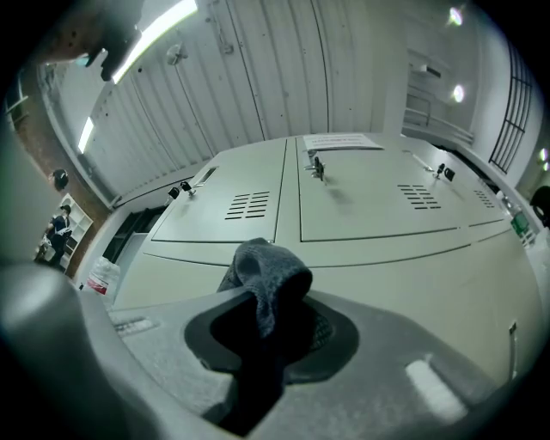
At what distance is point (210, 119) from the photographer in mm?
1185

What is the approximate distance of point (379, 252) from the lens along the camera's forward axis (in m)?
0.117

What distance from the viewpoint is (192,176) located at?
60.24 inches

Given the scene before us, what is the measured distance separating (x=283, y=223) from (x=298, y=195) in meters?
0.059

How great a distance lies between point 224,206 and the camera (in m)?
0.222

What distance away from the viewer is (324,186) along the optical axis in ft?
0.667

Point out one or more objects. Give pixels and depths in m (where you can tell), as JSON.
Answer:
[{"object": "locker doors", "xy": [361, 202], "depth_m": 0.167}, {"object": "cloth", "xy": [264, 278]}]

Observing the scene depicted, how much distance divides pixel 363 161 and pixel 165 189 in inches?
96.51

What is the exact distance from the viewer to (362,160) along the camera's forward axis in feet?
0.797

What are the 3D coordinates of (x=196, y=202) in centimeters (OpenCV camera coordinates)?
(-17.3, -4.0, 25.7)

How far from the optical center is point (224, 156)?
0.432m

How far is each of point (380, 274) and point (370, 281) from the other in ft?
0.044

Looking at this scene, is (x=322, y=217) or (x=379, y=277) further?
(x=322, y=217)

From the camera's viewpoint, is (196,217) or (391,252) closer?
(391,252)

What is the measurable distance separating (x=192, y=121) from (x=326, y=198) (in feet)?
6.188

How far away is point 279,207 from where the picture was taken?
0.629ft

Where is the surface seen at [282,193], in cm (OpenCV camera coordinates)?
(1.1, -4.5, 21.2)
